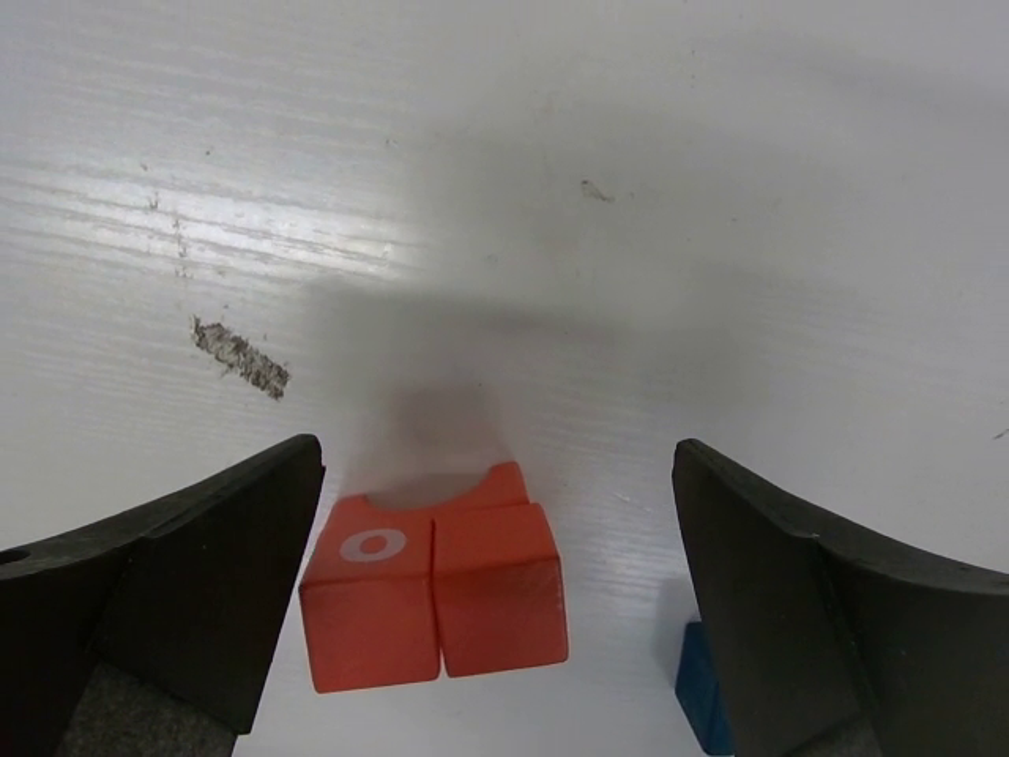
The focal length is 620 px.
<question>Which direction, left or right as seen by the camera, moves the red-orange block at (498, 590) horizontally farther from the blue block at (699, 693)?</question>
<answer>left</answer>
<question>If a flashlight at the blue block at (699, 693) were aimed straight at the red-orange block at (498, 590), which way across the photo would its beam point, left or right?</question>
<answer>left</answer>
